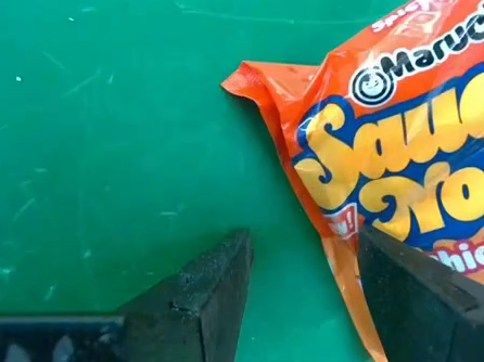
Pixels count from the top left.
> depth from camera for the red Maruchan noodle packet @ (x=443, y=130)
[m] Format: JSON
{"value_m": 0.089}
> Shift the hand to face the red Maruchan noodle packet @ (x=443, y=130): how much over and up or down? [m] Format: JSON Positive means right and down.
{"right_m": 0.034, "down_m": -0.036}
